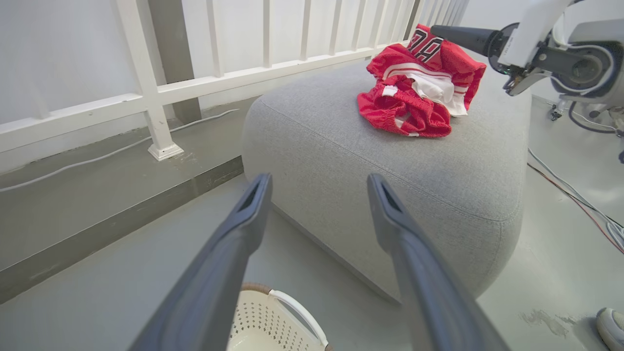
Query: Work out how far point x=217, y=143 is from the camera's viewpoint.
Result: 74.1 cm
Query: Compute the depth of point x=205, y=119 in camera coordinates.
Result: 83.8 cm
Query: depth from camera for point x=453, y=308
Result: 5.3 cm
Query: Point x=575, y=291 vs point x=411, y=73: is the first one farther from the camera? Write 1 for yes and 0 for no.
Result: 1
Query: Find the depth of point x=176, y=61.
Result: 75.0 cm
